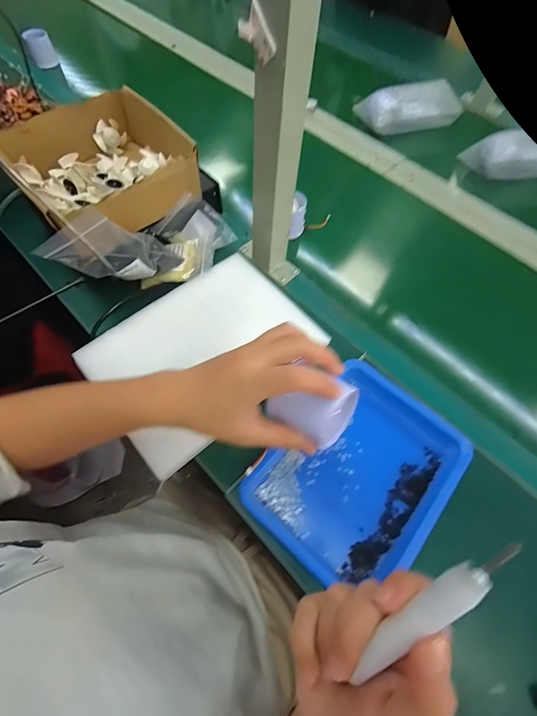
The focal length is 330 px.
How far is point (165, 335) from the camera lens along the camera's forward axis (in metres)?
0.448

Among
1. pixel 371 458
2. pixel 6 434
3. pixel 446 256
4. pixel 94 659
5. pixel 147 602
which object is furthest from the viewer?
pixel 446 256

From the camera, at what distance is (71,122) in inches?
18.45

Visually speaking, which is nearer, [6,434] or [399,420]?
[6,434]

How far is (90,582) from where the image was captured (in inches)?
9.34

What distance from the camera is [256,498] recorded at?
358 mm

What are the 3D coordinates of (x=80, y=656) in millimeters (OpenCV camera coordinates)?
(-107, 170, 188)

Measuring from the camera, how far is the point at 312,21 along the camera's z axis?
0.881 feet

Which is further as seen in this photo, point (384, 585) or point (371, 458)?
point (371, 458)

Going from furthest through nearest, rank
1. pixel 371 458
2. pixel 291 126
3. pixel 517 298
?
pixel 517 298, pixel 371 458, pixel 291 126

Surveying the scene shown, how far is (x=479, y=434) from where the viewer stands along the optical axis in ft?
1.490

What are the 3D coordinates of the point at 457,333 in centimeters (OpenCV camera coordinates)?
(43.7, -5.7, 76.3)

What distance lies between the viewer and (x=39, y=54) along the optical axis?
790 mm

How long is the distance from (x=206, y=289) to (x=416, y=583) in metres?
0.393

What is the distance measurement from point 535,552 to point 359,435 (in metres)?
0.215

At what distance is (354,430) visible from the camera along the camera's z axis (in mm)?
395

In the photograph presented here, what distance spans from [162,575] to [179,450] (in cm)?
11.5

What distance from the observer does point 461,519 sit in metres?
0.421

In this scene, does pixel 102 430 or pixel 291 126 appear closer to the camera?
pixel 102 430

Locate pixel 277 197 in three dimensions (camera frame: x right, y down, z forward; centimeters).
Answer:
(1.1, -19.4, 39.9)

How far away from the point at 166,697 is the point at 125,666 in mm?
36

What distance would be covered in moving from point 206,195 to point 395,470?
1.541ft

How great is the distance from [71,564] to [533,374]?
809 millimetres
